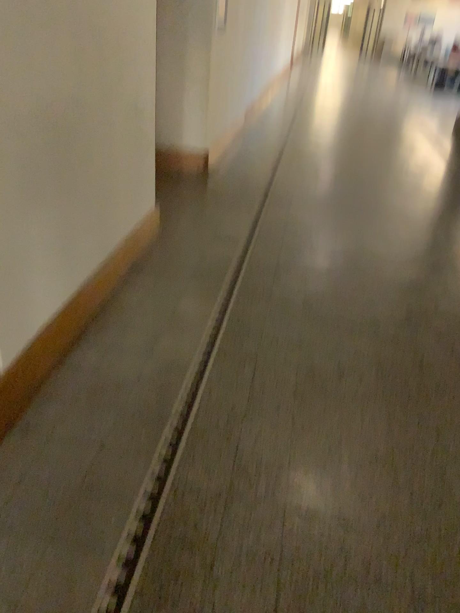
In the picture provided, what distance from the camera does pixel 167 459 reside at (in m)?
1.87

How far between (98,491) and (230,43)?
4.23 metres

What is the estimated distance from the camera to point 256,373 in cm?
234

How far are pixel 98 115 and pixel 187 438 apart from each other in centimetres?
153

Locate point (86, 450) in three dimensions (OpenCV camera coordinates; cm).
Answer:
(-53, 55, 187)

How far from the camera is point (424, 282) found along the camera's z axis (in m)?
3.26

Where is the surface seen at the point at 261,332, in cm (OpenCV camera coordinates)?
(17, 17, 264)

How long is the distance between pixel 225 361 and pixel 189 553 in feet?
3.21

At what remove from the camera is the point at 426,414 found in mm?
2189

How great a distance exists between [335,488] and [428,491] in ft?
1.12

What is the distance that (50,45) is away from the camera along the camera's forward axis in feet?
6.08

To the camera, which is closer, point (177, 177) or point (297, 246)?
point (297, 246)

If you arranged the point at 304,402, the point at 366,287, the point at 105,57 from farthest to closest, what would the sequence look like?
the point at 366,287
the point at 105,57
the point at 304,402

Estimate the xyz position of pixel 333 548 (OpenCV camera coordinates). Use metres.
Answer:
(0.33, 0.79, 1.61)

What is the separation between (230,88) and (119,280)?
2809 millimetres

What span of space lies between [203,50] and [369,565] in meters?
4.32

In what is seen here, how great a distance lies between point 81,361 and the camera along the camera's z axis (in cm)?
231

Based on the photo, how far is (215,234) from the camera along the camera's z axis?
3.67 m

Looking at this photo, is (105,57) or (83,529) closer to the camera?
(83,529)

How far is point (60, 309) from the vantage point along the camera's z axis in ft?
7.35

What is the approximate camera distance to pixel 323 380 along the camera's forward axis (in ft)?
7.66

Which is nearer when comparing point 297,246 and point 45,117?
point 45,117

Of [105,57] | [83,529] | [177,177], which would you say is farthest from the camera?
[177,177]
